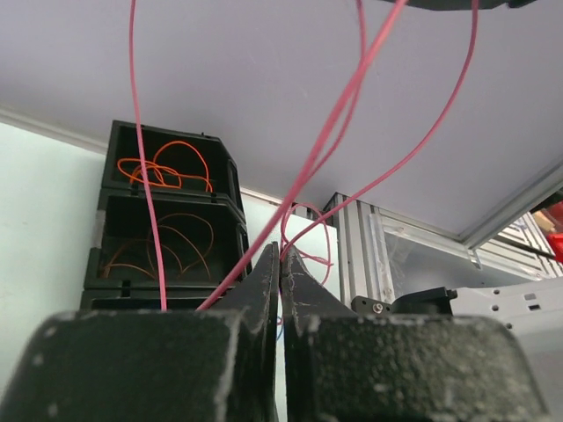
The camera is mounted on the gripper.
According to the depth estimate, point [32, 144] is 46.3cm from the camera.
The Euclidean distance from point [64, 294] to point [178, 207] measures 14.7cm.
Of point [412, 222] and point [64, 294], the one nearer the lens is point [64, 294].
